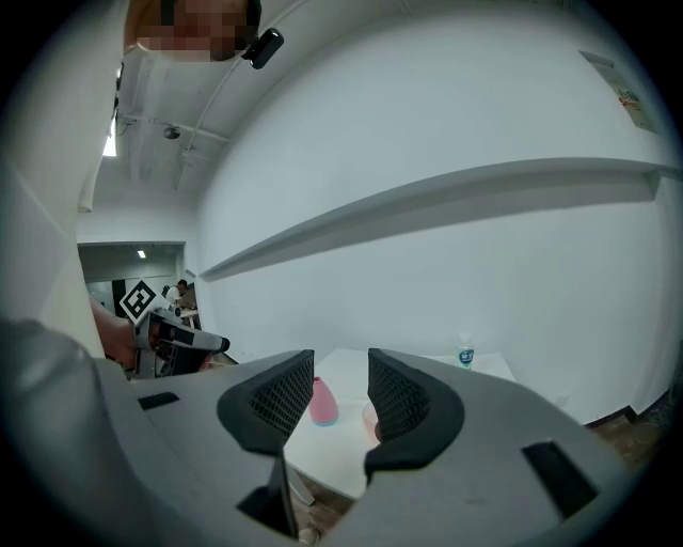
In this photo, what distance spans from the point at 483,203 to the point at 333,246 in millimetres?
795

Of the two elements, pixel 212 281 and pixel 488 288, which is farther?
pixel 212 281

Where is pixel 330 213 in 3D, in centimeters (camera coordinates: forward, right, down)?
(79.1, -4.5, -30.0)

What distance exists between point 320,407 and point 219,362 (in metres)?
3.046

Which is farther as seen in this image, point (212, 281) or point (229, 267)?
point (212, 281)

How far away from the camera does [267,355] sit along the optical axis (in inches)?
58.70

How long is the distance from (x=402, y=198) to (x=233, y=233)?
59.68 inches

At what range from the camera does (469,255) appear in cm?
57.4

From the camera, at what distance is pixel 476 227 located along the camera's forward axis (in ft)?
1.800

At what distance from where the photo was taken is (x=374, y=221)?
0.806 m

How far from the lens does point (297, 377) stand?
86 mm

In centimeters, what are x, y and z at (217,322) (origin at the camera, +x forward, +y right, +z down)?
(248.4, -224.2, 91.8)

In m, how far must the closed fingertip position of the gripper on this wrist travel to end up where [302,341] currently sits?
1.188

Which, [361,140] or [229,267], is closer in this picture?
[361,140]

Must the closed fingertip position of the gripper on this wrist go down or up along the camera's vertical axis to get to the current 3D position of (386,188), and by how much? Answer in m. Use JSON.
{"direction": "up", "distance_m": 0.395}

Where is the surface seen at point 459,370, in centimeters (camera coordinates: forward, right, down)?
(6.4, 6.2, 5.1)

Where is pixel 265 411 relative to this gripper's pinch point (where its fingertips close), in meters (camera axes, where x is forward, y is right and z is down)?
(-0.048, -0.028, 0.014)

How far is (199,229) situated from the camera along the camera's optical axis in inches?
92.15

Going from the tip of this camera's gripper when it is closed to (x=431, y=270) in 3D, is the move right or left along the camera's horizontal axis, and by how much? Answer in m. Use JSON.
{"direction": "right", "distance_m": 0.422}

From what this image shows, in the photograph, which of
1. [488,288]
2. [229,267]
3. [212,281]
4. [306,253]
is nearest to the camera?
[488,288]

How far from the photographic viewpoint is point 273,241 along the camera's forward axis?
1.186 m

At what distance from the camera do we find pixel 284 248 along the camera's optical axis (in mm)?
1210

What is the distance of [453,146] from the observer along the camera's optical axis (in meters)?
0.442

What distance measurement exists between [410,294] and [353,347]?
1.537ft

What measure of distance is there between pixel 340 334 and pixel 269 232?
0.827 m

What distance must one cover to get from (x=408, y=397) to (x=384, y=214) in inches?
32.14

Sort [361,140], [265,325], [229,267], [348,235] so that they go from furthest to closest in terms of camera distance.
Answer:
[229,267], [265,325], [348,235], [361,140]
